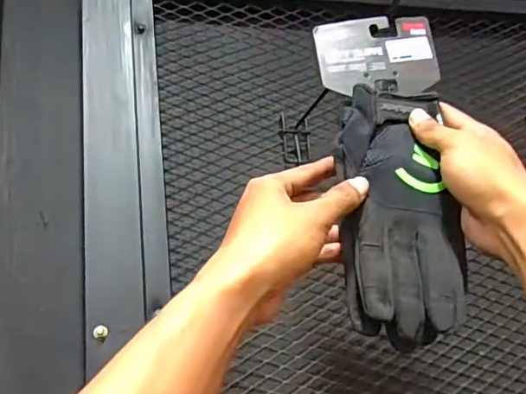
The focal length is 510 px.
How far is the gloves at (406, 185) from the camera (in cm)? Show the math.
Endpoints: (372, 16), (414, 348)
Physical size: about 26.6 cm
Size in the image = sqrt((414 - 372)^2 + (348 - 16)^2) = 335 px
Distance = focal length * physical size / size in the image = 510 * 26.6 / 335 = 40.5 cm
